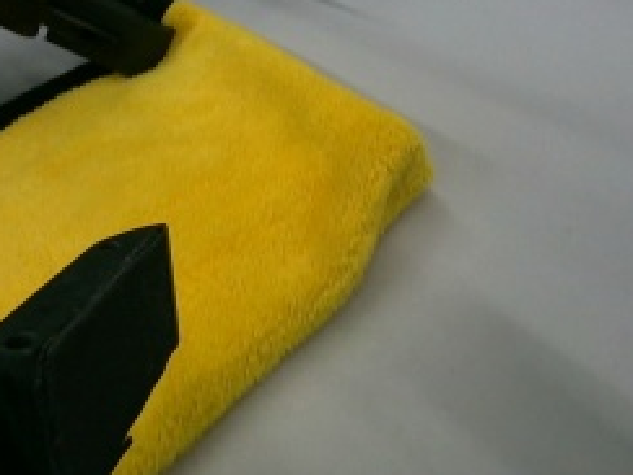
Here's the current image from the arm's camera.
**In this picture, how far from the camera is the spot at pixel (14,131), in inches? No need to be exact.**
8 in

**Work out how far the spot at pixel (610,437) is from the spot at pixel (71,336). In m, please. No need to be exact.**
0.11 m

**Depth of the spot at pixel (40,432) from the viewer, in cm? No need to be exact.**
7 cm

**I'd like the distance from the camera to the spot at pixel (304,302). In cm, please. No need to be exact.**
15 cm

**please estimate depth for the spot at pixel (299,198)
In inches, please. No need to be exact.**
7 in

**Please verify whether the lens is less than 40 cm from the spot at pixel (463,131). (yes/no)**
Yes

